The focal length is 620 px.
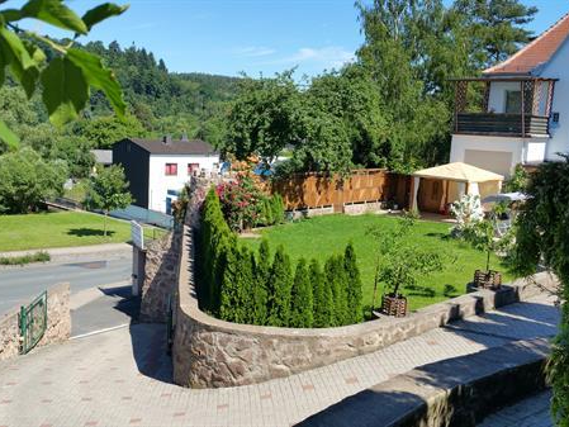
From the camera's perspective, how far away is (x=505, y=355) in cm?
906

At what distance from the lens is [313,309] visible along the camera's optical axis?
517 inches

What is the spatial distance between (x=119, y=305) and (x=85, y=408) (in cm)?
1382

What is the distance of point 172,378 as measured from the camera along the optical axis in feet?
48.4

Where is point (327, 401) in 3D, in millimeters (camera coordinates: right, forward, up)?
(743, 10893, -3257)

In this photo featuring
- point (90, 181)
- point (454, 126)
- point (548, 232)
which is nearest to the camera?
point (548, 232)

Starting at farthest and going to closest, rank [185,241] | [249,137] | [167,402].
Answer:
[249,137], [185,241], [167,402]

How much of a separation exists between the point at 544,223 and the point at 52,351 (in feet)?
53.1

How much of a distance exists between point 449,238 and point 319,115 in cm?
703

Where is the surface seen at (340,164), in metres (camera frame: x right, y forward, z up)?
(2.22, 25.20, 1.98)

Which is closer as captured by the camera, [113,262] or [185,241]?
[185,241]

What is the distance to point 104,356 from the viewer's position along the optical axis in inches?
692

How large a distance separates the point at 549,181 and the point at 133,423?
8.91m

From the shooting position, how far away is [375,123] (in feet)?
93.4

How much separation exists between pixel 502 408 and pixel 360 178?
1958 cm

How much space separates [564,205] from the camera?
5.29m

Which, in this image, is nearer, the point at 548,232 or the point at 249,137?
the point at 548,232

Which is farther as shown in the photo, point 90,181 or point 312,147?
point 90,181

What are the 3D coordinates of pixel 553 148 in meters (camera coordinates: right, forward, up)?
(12.50, 29.90, 3.02)

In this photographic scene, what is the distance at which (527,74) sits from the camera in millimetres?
30438

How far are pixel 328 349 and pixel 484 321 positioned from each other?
437cm

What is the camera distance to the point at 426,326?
13646mm

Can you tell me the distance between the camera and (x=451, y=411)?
7404 mm
